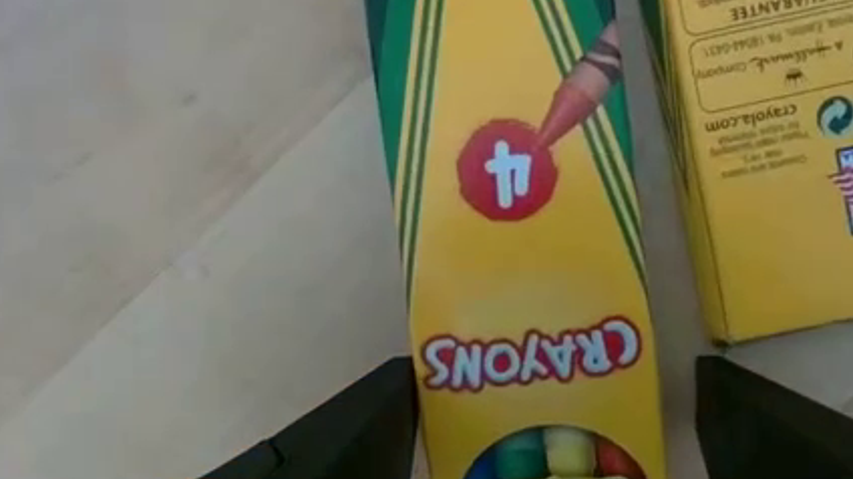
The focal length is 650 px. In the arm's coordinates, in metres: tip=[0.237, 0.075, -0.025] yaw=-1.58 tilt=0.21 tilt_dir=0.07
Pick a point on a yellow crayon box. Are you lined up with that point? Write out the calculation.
Yellow crayon box: pixel (518, 242)
Where the gripper would land: (552, 380)
Error right in the image: about -0.006 m
Error up in the image: about 0.025 m
Image right, in the arm's axes = (cos(yaw), sin(yaw)) = (cos(-1.58), sin(-1.58)) = (-0.009, -1.000)
Image up, in the arm's axes = (-sin(yaw), cos(yaw)) = (1.000, -0.009)
Move = error right * image right + error up * image up = -0.006 * (-0.009, -1.000) + 0.025 * (1.000, -0.009) = (0.025, 0.006) m
Target = tip + move = (0.237, 0.075) + (0.025, 0.006) = (0.262, 0.081) m
Length of the move = sqrt(0.025^2 + 0.006^2) = 0.026 m
Lined up (within 0.02 m)? 0.026 >= 0.02, so no
